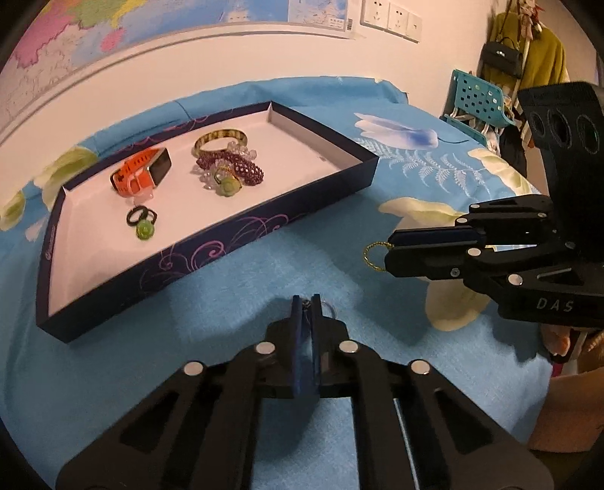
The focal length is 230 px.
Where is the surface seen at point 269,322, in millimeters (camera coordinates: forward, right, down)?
(122, -19, 44)

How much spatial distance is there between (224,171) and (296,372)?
170 millimetres

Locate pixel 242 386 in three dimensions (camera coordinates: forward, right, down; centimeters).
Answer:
(5.7, -1.8, 4.2)

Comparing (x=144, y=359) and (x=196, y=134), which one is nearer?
(x=144, y=359)

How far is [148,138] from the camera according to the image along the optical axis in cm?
20.2

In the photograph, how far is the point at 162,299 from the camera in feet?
0.401

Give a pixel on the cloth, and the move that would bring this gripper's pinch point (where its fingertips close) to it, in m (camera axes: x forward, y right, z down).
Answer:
(227,309), offset (-0.006, -0.044, 0.004)

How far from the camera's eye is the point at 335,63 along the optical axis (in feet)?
1.202

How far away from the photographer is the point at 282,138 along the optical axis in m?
0.257

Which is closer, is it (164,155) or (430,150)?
(164,155)

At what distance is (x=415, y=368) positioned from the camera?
0.062 m

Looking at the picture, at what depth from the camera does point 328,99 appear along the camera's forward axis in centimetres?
38.8

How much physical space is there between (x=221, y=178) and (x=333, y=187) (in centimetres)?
9.4

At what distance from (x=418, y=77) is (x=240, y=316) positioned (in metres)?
0.784

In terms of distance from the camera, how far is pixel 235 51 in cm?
25.6

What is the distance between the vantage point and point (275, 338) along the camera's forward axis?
8.5 centimetres

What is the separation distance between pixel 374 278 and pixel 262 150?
17.6cm

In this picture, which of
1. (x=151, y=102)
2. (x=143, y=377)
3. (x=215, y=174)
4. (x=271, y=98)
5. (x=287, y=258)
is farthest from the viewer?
(x=271, y=98)
